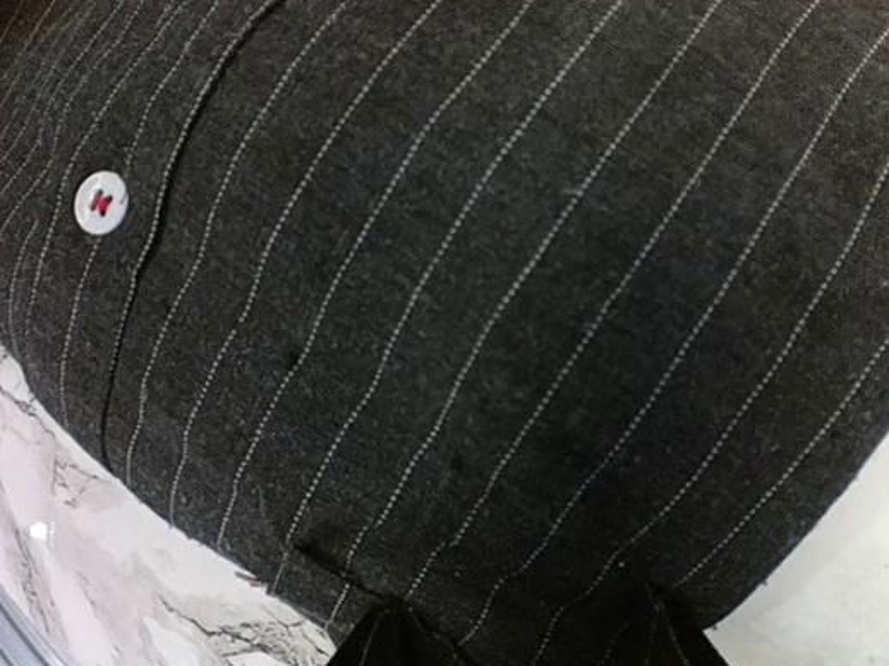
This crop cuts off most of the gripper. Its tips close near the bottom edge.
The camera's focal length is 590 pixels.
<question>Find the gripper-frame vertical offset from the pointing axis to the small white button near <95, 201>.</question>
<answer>up 0.068 meters</answer>
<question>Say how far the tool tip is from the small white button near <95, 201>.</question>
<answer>0.124 meters</answer>
